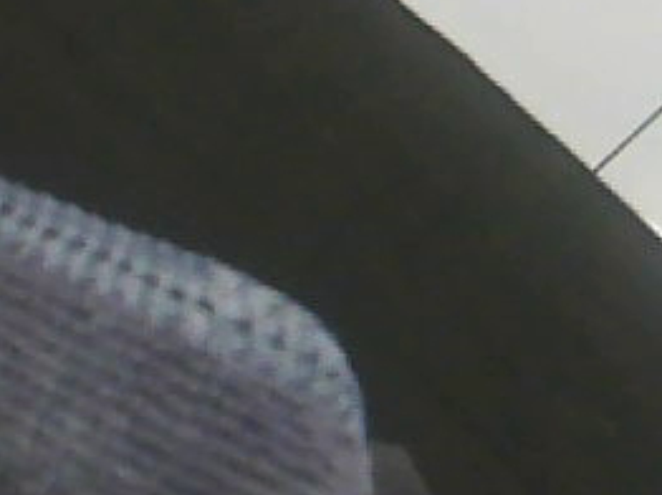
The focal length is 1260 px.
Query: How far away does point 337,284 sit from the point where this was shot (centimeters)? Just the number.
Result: 64.2
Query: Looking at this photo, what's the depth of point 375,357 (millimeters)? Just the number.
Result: 624
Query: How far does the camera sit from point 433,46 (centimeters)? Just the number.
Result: 84.8
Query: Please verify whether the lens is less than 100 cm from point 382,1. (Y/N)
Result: Y
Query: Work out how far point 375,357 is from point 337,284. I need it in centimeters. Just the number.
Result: 4.4
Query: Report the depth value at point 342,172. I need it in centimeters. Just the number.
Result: 70.3
